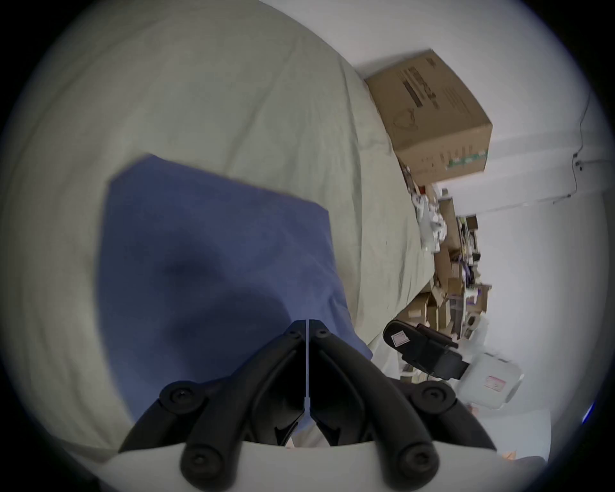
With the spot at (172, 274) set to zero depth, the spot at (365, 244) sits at 20.1 cm.
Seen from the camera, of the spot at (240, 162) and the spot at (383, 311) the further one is the spot at (383, 311).
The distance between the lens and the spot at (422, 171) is 82.8 cm.
